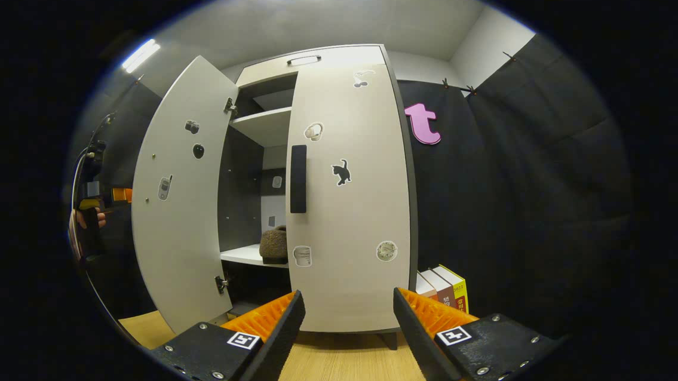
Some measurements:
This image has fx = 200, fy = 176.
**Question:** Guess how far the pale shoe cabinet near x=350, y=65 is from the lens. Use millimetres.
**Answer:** 461mm

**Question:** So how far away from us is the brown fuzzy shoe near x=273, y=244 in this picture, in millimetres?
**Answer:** 403mm

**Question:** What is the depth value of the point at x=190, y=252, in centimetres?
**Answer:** 33.2cm

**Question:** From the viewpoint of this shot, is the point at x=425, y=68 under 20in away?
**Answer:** No

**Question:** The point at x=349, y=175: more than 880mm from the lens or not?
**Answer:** No

